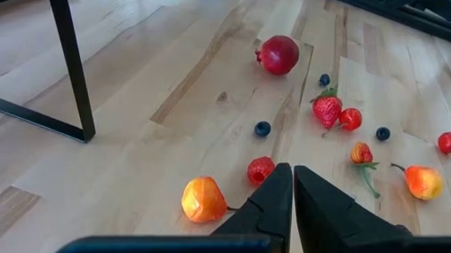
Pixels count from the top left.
Question: How far does the pomegranate sit from the gripper fingertips, in cm?
Answer: About 26.6 centimetres.

